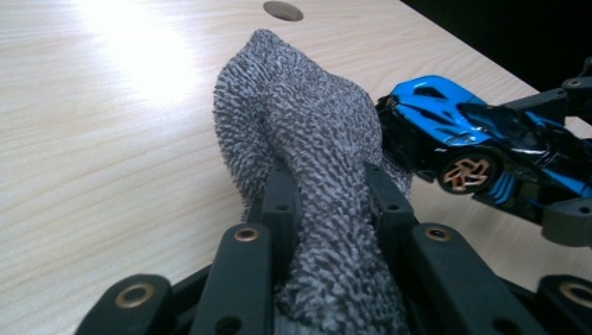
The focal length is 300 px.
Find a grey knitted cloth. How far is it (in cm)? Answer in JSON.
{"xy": [295, 115], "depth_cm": 8.7}
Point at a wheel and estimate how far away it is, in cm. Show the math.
Location: (467, 173)
Opposite edges: (439, 173), (496, 173)
Size in the image = 496 - 439 = 57 px
Physical size ≈ 2.2 cm
Depth = focal length * physical size / size in the image = 300 * 2.2 / 57 = 11.6 cm
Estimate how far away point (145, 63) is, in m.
0.234
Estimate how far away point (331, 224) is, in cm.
6.3
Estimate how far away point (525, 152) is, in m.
0.119
